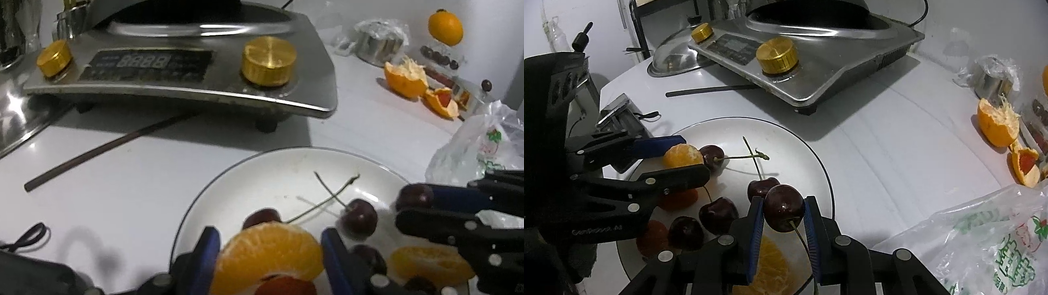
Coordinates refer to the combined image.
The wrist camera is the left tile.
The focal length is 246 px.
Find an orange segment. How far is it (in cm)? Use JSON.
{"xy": [267, 257], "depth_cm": 10.7}
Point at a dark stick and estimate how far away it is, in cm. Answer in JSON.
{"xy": [105, 149], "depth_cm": 19.3}
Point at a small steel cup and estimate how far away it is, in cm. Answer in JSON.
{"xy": [379, 43], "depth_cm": 46.8}
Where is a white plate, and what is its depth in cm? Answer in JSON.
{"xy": [229, 189], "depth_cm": 14.9}
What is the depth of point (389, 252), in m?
0.154
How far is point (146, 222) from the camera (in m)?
0.153
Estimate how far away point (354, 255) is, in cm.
9.3
